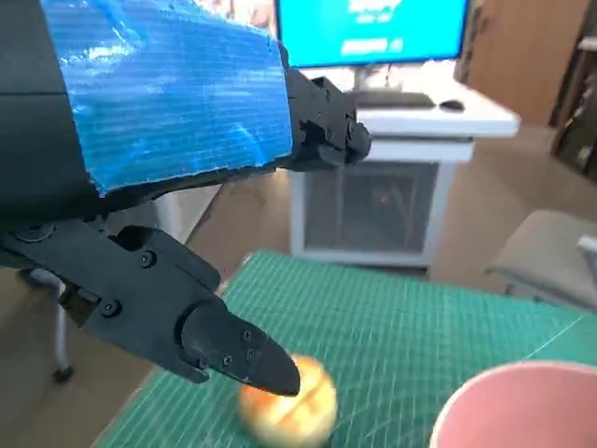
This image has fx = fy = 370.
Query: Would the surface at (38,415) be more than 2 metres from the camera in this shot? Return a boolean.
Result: false
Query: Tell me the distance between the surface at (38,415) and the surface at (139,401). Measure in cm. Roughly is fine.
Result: 116 centimetres
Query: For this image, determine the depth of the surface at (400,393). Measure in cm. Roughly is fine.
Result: 33 centimetres
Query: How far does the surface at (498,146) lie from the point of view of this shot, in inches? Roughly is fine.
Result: 133 inches
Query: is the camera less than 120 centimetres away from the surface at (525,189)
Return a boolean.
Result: false
